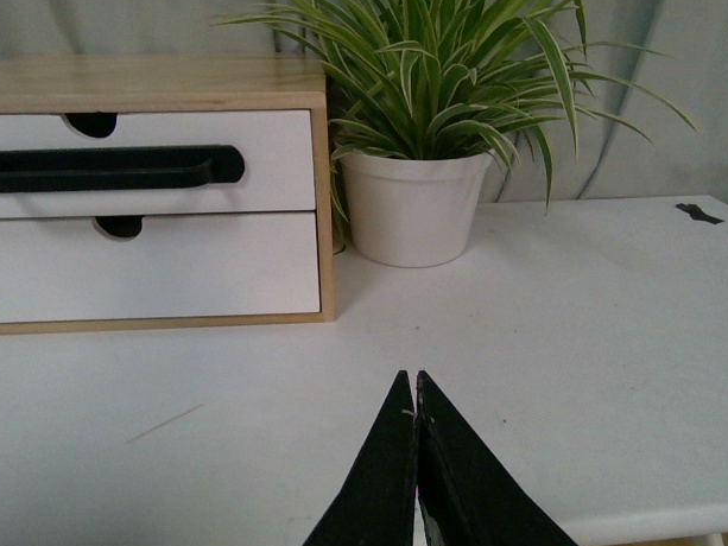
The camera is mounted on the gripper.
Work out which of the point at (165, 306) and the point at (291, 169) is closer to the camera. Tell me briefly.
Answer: Closer: the point at (291, 169)
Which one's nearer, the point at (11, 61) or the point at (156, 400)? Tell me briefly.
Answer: It looks like the point at (156, 400) is nearer.
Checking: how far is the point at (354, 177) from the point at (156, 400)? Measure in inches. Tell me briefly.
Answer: Looks like 11.1 in.
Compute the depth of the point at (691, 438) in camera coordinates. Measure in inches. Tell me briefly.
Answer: Roughly 13.2 in from the viewpoint.
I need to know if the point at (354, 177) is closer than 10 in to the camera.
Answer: no
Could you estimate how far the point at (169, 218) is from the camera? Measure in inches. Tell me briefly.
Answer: Somewhere near 15.1 in.
